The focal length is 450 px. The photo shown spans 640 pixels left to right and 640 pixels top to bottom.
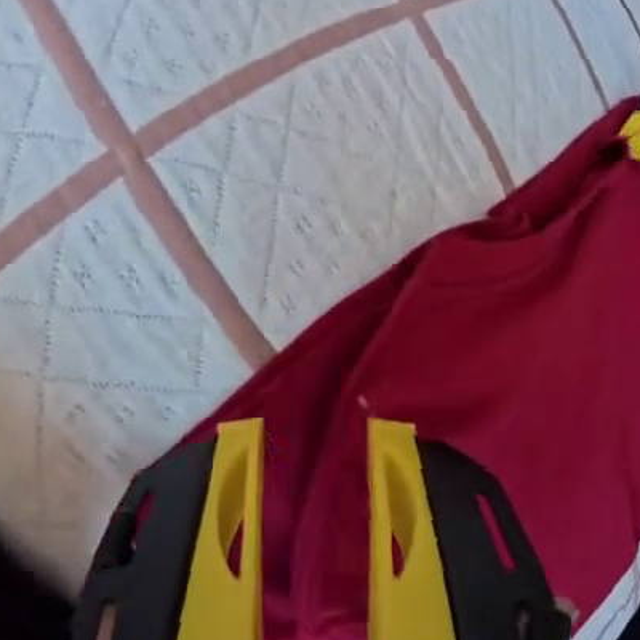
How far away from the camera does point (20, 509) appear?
147 mm

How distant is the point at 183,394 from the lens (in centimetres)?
17.9

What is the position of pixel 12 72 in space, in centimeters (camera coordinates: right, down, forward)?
(-12.1, -11.0, 14.7)

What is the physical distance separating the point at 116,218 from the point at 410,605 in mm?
167

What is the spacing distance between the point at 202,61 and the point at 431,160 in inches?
4.84

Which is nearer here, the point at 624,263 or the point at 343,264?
the point at 343,264

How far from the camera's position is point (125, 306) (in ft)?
0.56

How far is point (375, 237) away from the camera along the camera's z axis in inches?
8.59

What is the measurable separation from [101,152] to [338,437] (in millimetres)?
159

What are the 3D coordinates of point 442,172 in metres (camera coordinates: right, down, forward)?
(0.065, -0.082, 0.237)

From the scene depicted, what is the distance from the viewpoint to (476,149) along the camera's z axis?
0.25 meters

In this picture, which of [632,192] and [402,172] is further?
[632,192]

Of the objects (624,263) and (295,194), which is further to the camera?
(624,263)

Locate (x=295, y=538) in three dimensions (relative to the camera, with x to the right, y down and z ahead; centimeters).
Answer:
(-1.1, 9.9, 18.8)

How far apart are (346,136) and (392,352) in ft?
0.35

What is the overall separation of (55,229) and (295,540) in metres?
0.17

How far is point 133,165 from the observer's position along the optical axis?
0.17 metres

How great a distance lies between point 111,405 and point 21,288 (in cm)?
5.9

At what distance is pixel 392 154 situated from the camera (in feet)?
0.73

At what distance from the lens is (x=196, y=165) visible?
0.18m

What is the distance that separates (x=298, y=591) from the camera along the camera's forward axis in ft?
0.60
